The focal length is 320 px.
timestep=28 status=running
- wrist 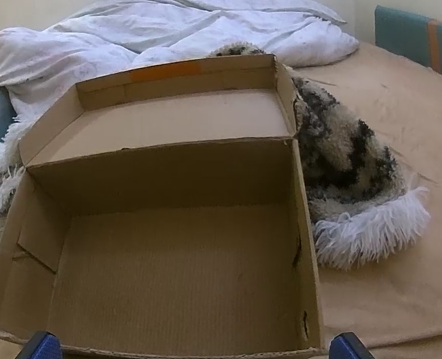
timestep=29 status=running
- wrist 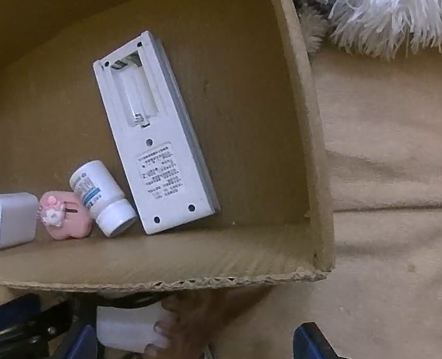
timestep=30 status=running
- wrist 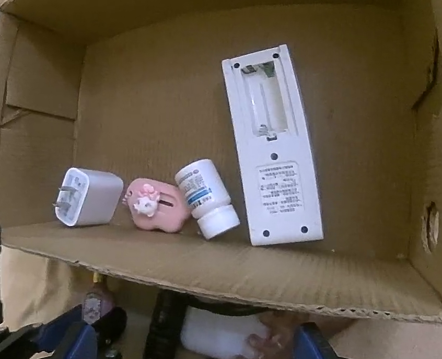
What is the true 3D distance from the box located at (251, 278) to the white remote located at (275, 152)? About 8.3 cm apart.
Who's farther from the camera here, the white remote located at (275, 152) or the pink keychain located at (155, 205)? The pink keychain is the more distant one.
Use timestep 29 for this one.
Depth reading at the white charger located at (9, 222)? 20.6 cm or so.
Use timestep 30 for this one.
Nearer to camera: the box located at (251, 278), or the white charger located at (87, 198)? Should be the box.
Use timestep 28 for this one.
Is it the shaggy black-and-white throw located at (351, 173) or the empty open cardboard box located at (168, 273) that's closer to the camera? Looks like the empty open cardboard box.
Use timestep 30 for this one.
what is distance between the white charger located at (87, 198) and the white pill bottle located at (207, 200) Just about 9.0 cm.
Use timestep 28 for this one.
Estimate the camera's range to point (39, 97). About 59.7 cm from the camera.
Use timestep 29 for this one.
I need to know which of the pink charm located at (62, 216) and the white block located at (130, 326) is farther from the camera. Probably the pink charm.
